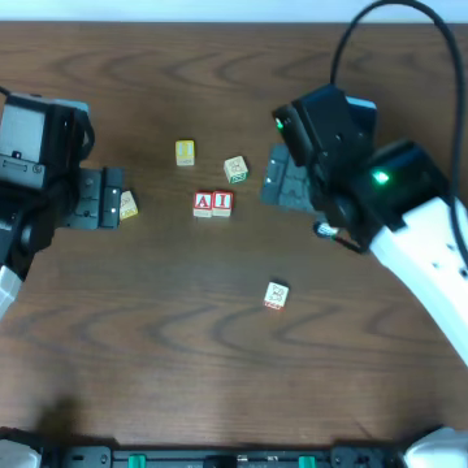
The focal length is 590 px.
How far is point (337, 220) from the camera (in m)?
0.481
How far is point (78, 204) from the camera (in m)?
0.626
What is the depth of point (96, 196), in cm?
62.4
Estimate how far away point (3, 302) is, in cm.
45.8
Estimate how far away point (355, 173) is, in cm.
46.7
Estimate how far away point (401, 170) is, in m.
0.461
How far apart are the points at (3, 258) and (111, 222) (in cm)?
22.3
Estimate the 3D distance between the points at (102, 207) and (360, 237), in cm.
28.8
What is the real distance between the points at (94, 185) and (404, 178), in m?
0.316
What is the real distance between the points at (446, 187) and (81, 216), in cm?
36.1
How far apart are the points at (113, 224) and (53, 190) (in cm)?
11.7
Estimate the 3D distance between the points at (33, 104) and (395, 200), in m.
0.299
